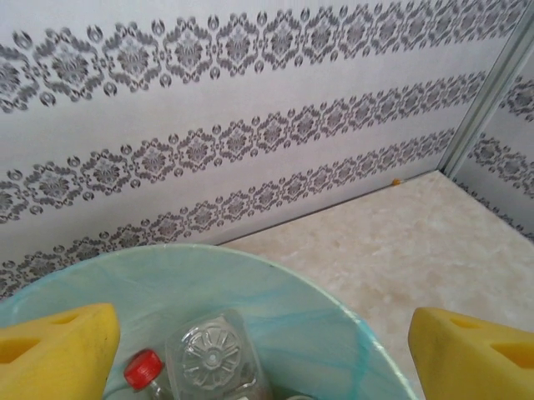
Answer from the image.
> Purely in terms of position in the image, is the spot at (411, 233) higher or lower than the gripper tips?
Higher.
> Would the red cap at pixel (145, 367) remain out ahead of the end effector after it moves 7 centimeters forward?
Yes.
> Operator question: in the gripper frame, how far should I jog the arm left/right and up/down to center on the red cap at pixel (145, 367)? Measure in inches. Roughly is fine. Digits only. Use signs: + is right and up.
[-4, -7]
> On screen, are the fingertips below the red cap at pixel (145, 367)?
No.
